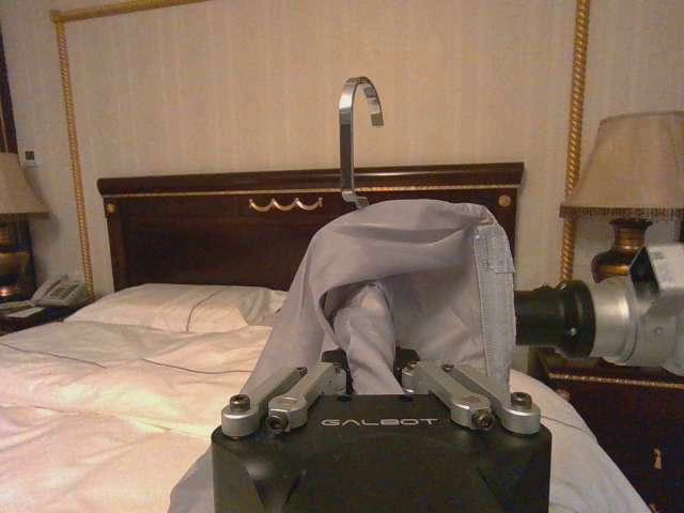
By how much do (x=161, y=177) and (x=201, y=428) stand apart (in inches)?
57.08

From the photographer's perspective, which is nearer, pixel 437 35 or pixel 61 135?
pixel 437 35

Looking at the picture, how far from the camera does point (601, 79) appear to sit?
154.8 cm

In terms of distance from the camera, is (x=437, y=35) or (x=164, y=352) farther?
(x=437, y=35)

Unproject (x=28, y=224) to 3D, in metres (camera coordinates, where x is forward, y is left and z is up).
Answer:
(2.318, 1.749, 0.204)

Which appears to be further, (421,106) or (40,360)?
(421,106)

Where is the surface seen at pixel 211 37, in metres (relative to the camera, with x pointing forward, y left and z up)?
(1.889, 0.597, 1.012)

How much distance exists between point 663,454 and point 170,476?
4.227 feet

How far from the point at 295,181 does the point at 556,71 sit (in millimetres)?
1107

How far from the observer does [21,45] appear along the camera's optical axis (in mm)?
2137

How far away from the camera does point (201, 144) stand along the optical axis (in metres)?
1.981

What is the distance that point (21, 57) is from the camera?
2149mm

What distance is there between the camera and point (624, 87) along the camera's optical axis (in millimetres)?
1535

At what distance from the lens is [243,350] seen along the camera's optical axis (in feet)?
3.741

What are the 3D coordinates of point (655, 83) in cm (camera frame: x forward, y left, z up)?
(151.1, -113.2, 64.5)

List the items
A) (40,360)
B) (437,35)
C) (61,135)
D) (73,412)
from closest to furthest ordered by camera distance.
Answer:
(73,412) → (40,360) → (437,35) → (61,135)

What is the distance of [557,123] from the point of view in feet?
5.259

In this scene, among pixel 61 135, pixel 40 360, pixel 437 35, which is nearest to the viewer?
pixel 40 360

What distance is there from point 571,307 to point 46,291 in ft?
7.605

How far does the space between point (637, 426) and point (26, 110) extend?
2.978m

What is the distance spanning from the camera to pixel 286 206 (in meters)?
1.868

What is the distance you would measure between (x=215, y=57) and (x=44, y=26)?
0.964m

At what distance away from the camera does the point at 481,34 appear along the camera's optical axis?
5.312ft
